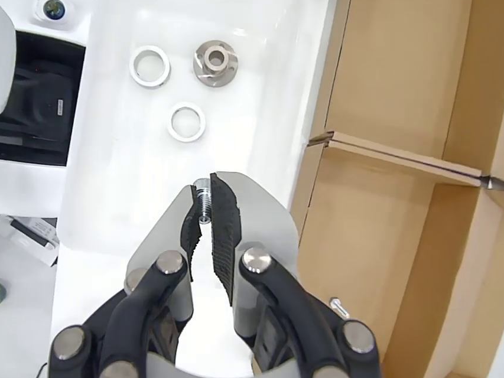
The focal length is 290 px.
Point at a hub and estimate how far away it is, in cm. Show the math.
Location: (217, 64)
Opposite edges: (215, 40), (215, 87)
Span in pixels = 87 - 40 = 47 px
True span ≈ 5.5 cm
Depth = focal length × true span / span in pixels = 290 × 5.5 / 47 = 33.9 cm
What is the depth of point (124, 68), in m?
0.354
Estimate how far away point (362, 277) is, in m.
0.404
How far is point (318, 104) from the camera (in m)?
0.357
